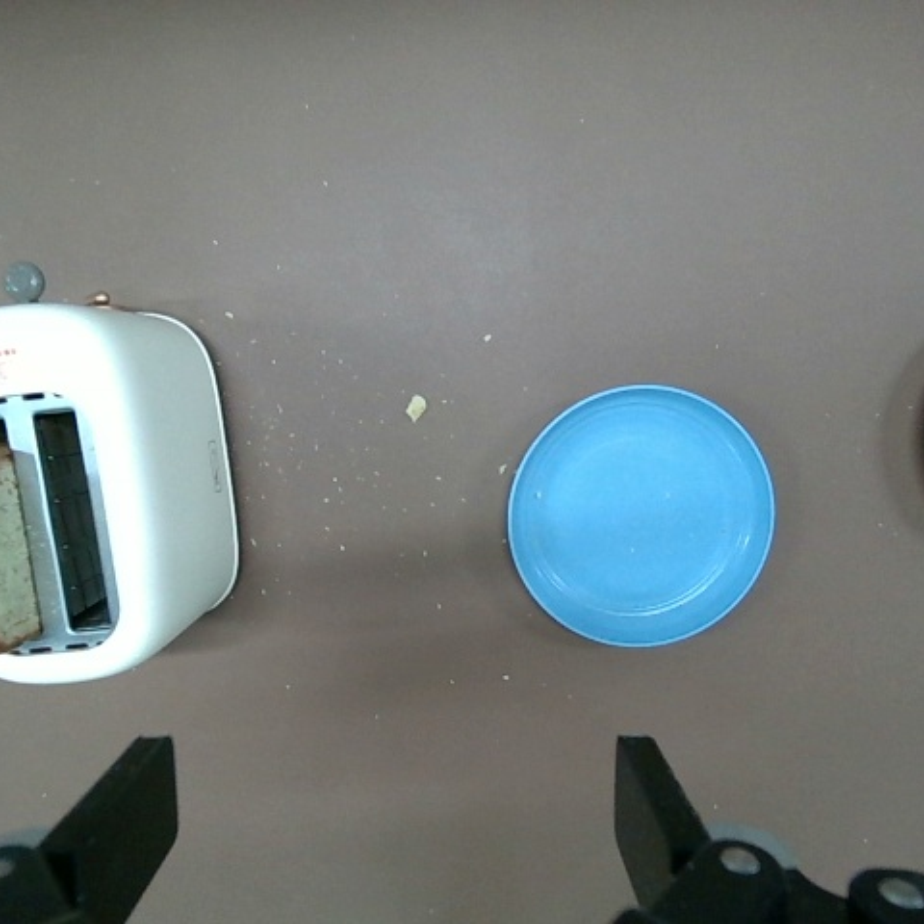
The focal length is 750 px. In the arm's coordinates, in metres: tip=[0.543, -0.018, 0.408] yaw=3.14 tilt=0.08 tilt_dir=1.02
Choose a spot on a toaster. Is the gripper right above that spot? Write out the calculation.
Toaster: at (153, 484)
Where the gripper would land: (453, 468)
Offset right in the picture ~ -0.171 m
Offset up in the picture ~ 0.015 m, after correcting for the viewing angle (in raw pixels, the point is below the landing spot)
Picture right, in the arm's axes = (cos(yaw), sin(yaw)) = (cos(3.14), sin(3.14)) = (-1.000, 0.002)
Picture up, in the arm's axes = (-sin(yaw), cos(yaw)) = (-0.002, -1.000)
Move = offset right * picture right + offset up * picture up = -0.171 * (-1.000, 0.002) + 0.015 * (-0.002, -1.000) = (0.171, -0.015) m
New position = tip + move = (0.543, -0.018) + (0.171, -0.015) = (0.714, -0.033) m
Length of the move = sqrt(0.171**2 + (-0.015)**2) = 0.172 m
Lined up (within 0.02 m)? 0.172 >= 0.02, so no
